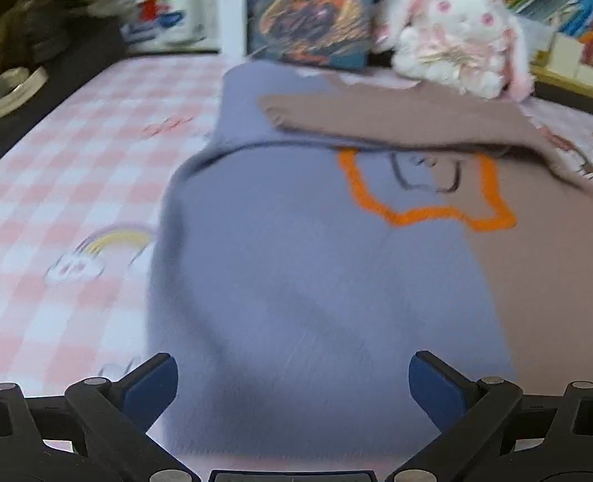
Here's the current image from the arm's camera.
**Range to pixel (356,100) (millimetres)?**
roughly 386 millimeters

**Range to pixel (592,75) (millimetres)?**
roughly 557 millimeters

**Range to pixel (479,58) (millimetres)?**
roughly 481 millimeters

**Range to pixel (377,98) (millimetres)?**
roughly 402 millimeters

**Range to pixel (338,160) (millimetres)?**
roughly 337 millimeters

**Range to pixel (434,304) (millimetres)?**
roughly 228 millimeters

